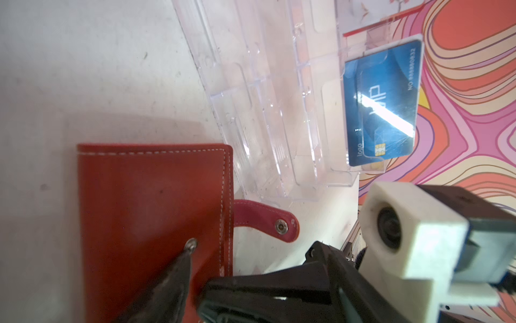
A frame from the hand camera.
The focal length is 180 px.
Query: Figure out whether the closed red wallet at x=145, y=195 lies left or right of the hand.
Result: For the closed red wallet at x=145, y=195, it's left.
